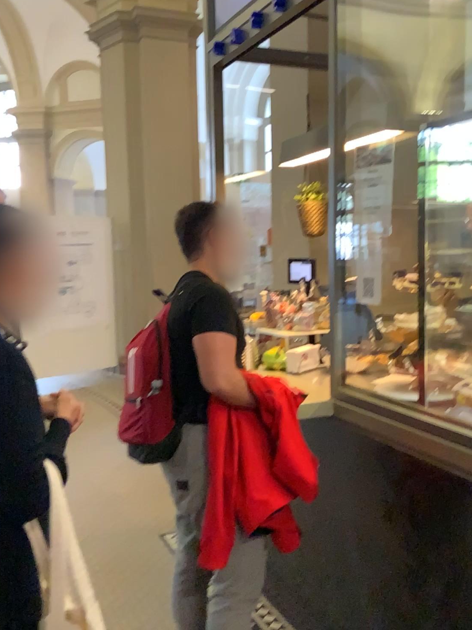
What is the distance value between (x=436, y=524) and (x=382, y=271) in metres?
0.83

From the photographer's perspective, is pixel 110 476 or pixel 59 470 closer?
pixel 59 470

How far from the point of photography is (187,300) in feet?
6.83

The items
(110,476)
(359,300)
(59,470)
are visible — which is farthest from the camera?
(110,476)

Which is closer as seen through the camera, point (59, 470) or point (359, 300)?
point (59, 470)

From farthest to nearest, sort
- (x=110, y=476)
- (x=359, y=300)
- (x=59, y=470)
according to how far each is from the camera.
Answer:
(x=110, y=476)
(x=359, y=300)
(x=59, y=470)

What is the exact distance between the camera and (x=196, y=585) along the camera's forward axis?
90.3 inches

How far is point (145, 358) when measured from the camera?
7.05 ft

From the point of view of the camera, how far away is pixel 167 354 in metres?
2.13

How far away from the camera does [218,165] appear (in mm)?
3334

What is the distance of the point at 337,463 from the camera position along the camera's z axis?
7.69 ft

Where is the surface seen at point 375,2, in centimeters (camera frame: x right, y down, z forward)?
(82, -183, 396)

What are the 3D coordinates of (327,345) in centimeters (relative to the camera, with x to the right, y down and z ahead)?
(34, 11, 254)

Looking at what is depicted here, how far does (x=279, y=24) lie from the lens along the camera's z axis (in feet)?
8.84

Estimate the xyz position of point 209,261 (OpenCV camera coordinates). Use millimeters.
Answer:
(-89, -178, 2298)

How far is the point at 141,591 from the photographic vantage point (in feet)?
10.0

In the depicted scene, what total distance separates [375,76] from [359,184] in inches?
75.4

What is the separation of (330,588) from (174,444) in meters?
0.83

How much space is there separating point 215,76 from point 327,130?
1.16 meters

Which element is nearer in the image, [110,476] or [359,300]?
[359,300]

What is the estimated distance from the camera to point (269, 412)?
2.07m

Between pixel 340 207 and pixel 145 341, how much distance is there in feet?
2.62

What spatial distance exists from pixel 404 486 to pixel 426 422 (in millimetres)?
221
